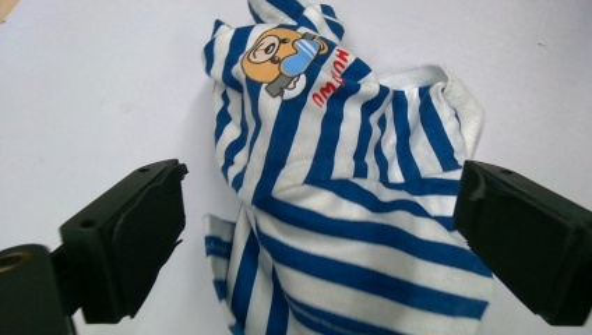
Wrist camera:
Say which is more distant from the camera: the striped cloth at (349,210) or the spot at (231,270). the spot at (231,270)
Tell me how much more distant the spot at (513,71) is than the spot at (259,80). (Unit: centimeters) about 6.7 cm
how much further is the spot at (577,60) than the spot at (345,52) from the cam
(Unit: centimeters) about 5.7 cm
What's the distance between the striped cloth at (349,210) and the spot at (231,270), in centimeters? about 6.4 cm
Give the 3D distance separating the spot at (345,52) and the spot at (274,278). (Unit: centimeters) about 10.8 cm
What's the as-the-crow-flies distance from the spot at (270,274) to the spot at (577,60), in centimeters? about 23.2 cm
